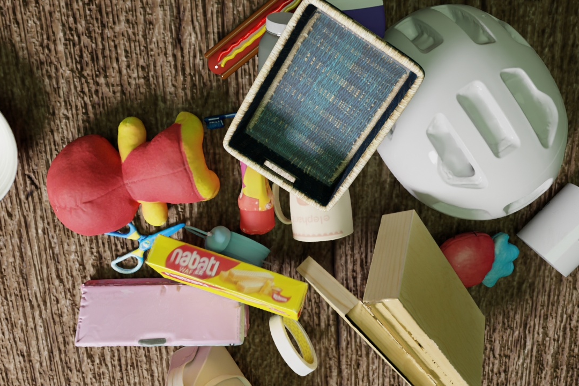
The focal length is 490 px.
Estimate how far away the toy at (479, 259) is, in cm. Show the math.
Edge pixels: (441, 250), (519, 250)
Actual size parallel to the image plane ≈ 10.9 cm
Size in pixels = 519 − 441 = 78 px
Distance = focal length × actual size ÷ size in pixels = 490 × 10.9 ÷ 78 = 68.5 cm
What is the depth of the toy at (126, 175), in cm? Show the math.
Edge pixels: (49, 201), (203, 153)
Actual size parallel to the image plane ≈ 20.7 cm
Size in pixels = √((203 − 49)² + (201 − 153)²) = 161 px
Distance = focal length × actual size ÷ size in pixels = 490 × 20.7 ÷ 161 = 63.0 cm
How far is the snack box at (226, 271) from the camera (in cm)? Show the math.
Edge pixels: (149, 251), (303, 302)
Actual size parallel to the image plane ≈ 21.2 cm
Size in pixels = √((303 − 149)² + (302 − 251)²) = 162 px
Distance = focal length × actual size ÷ size in pixels = 490 × 21.2 ÷ 162 = 64.1 cm
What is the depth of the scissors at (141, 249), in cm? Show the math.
Edge pixels: (116, 258), (182, 227)
Actual size parallel to the image plane ≈ 10.3 cm
Size in pixels = √((182 − 116)² + (258 − 227)²) = 73 px
Distance = focal length × actual size ÷ size in pixels = 490 × 10.3 ÷ 73 = 69.1 cm
